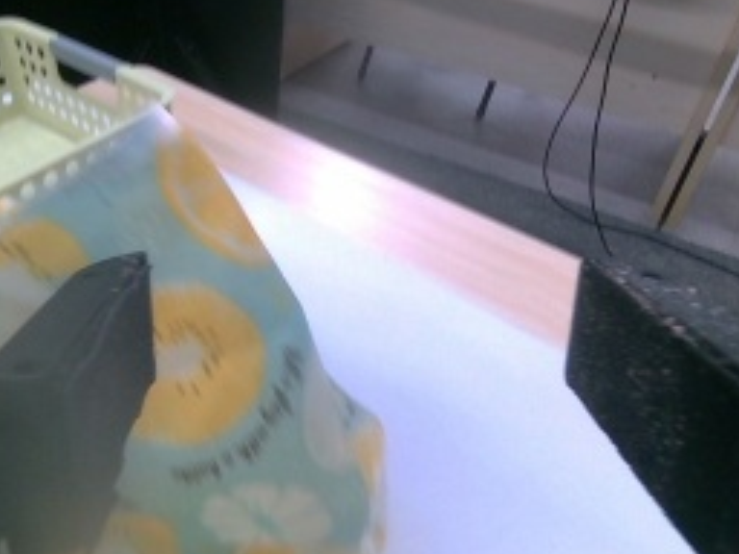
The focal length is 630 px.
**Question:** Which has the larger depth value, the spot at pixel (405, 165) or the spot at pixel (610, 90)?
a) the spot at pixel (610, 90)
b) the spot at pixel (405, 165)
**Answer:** b

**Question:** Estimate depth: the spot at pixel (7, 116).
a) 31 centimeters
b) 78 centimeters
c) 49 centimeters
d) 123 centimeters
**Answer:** c

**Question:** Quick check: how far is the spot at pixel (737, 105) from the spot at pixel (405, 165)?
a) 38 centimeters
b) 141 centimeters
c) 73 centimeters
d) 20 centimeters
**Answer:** c

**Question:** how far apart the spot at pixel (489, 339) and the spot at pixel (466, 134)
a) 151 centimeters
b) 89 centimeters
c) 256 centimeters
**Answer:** a

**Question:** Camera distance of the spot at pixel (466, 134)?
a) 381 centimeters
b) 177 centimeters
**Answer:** b

